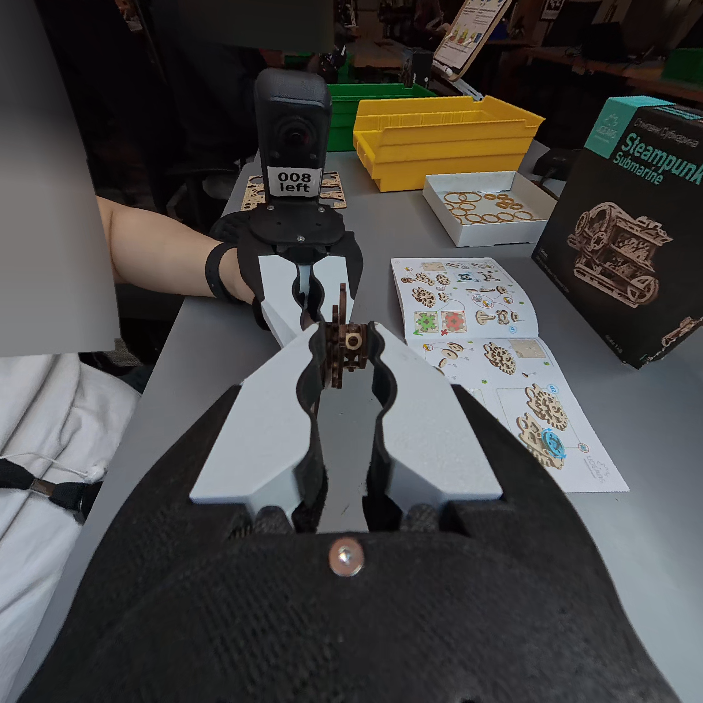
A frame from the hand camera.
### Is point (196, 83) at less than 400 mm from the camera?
No

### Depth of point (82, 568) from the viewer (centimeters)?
18.6 cm

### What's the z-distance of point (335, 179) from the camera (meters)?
0.586 m

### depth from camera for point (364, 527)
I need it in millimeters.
200 mm

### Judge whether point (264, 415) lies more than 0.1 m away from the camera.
No

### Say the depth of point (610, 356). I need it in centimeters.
29.5 cm

